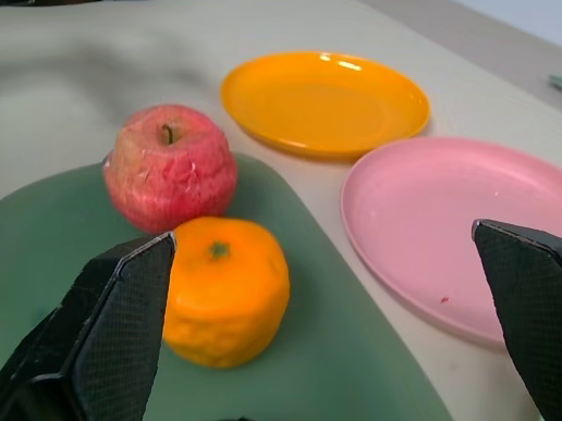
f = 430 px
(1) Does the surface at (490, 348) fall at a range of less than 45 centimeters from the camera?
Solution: yep
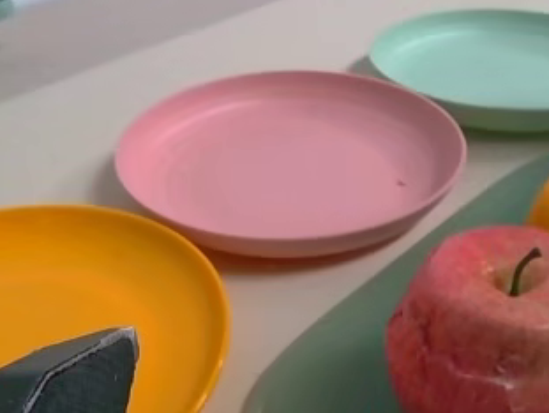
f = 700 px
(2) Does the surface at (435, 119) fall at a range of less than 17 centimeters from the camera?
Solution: nope
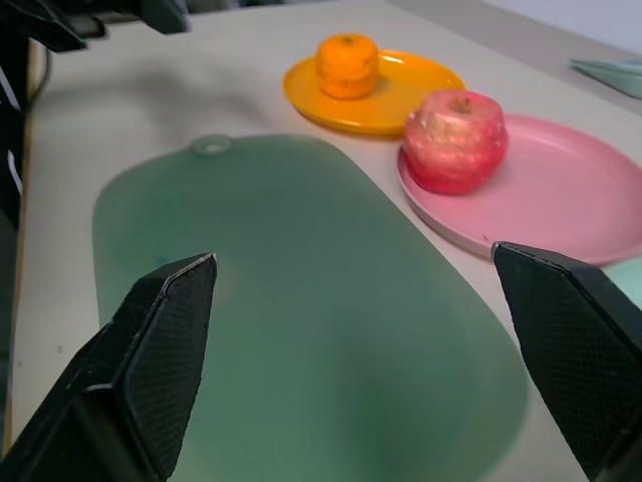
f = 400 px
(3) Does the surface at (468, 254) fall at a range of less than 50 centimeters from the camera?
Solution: yep
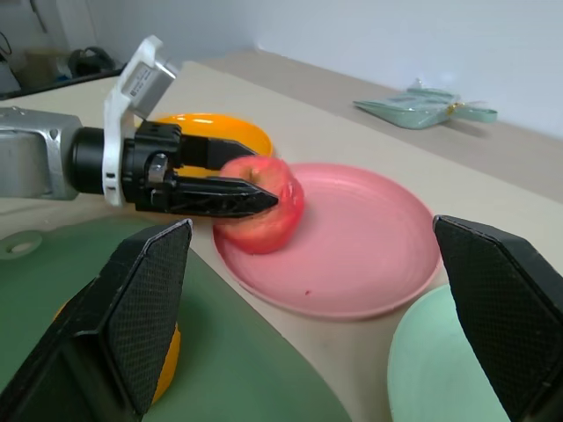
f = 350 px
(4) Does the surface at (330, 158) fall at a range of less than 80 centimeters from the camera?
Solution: yep
